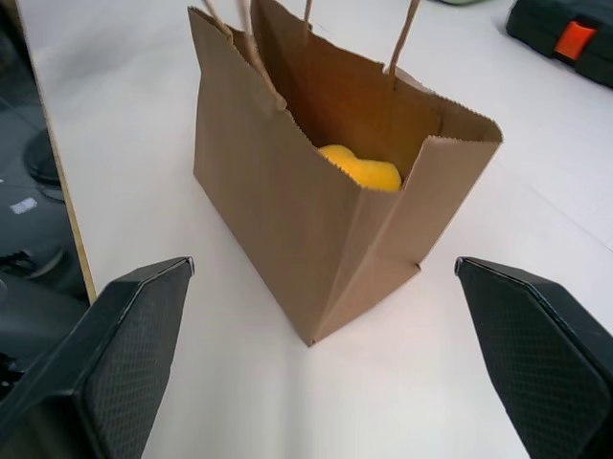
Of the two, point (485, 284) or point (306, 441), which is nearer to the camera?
point (485, 284)

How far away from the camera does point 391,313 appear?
0.792 feet

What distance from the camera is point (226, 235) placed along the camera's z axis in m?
0.28

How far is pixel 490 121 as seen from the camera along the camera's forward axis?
0.16 meters

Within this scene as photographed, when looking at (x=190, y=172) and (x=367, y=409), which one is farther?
(x=190, y=172)

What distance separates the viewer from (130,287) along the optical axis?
7.4 centimetres

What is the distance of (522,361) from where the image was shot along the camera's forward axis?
72 millimetres

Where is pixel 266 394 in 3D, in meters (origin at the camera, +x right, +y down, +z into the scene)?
(-0.019, 0.093, 0.211)

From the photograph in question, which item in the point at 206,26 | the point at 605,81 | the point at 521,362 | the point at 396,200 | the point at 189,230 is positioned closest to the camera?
the point at 521,362

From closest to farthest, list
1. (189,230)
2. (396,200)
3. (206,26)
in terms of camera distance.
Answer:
(396,200)
(206,26)
(189,230)

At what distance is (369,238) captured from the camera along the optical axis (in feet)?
0.52

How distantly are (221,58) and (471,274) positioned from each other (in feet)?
0.56

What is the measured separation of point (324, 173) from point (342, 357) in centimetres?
12.4

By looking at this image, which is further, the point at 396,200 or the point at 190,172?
the point at 190,172

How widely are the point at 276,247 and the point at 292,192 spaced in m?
0.05

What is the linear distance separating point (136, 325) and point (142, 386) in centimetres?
1.2

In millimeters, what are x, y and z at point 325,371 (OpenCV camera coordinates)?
(14, 83, 219)

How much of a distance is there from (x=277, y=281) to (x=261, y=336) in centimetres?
3.5

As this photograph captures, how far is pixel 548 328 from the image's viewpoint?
66mm

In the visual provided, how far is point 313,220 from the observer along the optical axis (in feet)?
0.56

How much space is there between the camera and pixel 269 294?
0.815 ft

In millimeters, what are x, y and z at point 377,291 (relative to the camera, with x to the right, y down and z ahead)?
(45, 37, 220)

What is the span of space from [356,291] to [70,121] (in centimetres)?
32.4
